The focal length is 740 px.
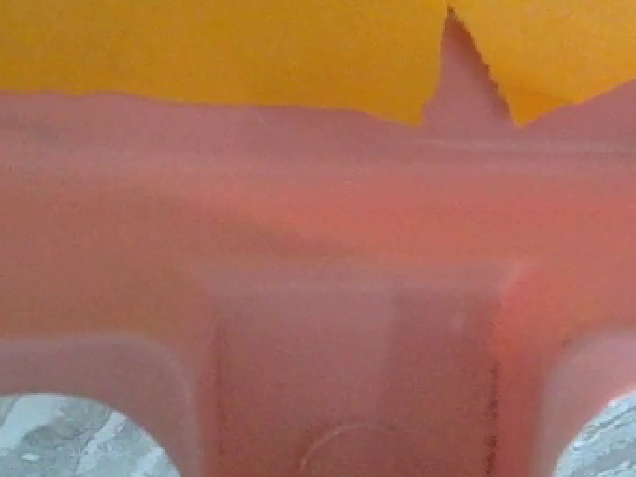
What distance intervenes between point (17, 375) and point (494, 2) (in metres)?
0.056

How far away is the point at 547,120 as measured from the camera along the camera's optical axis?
0.254 ft

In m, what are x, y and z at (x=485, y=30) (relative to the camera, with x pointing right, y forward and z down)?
(0.017, 0.075, -0.021)

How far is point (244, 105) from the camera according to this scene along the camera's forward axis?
7.7cm

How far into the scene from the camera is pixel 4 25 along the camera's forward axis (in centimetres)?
7.5

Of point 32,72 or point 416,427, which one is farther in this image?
point 32,72

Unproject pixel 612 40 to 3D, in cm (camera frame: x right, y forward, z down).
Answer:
(3.1, 7.5, -2.1)

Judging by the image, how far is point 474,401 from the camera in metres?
0.053

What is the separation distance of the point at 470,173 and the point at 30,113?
0.151 feet

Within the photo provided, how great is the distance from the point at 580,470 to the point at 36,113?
120 mm

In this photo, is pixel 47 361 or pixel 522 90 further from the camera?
pixel 522 90

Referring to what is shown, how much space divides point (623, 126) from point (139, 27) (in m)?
0.052

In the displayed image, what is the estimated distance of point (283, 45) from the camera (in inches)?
2.96

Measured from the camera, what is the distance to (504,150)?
0.077 m

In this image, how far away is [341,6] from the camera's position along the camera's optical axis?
0.074 metres

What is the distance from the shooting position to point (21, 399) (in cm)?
12.7

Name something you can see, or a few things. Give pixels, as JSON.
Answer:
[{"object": "dustpan", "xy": [298, 270]}]

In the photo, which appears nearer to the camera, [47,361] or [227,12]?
[47,361]
